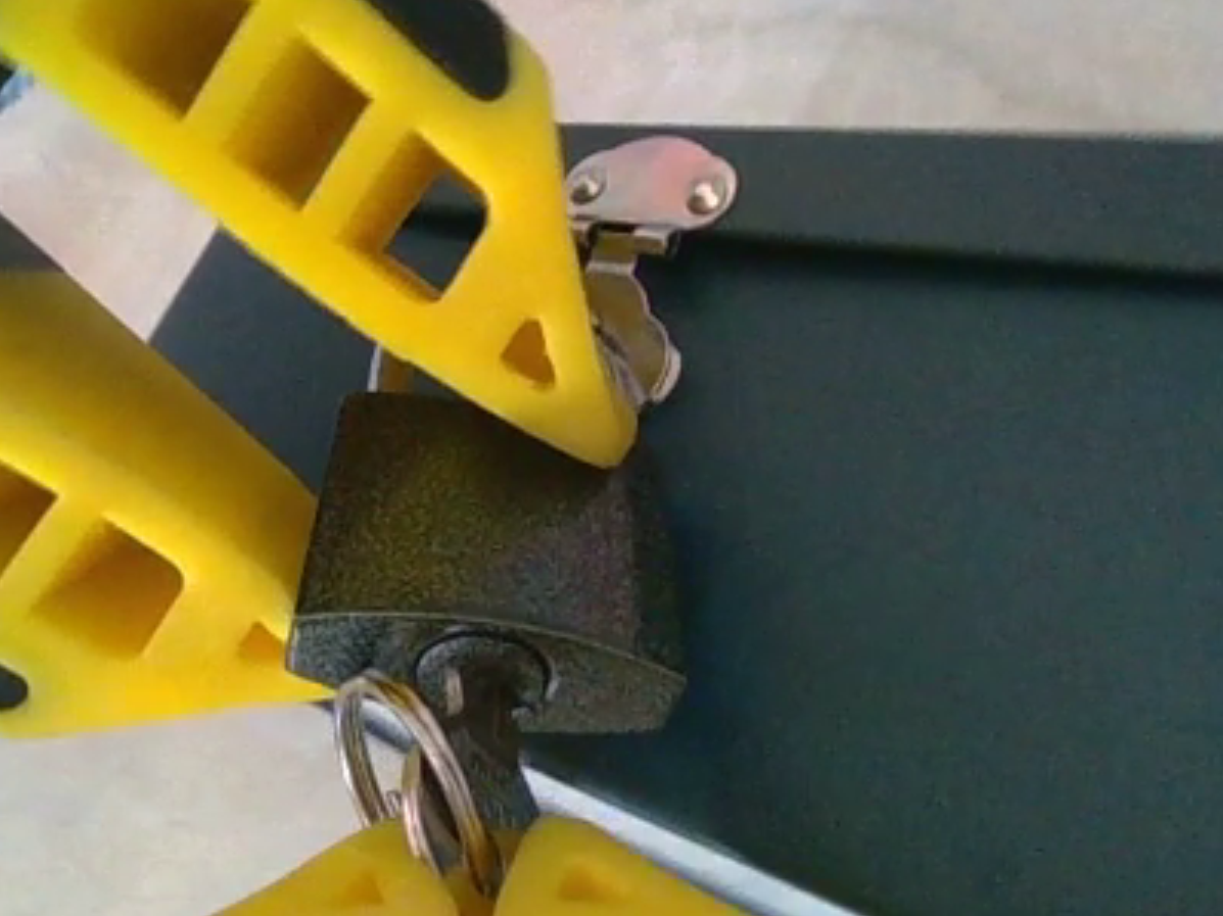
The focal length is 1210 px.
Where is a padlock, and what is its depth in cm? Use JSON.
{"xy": [473, 559], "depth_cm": 9.9}
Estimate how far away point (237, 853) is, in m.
0.282
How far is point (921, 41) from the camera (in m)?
0.312
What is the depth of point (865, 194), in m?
0.124
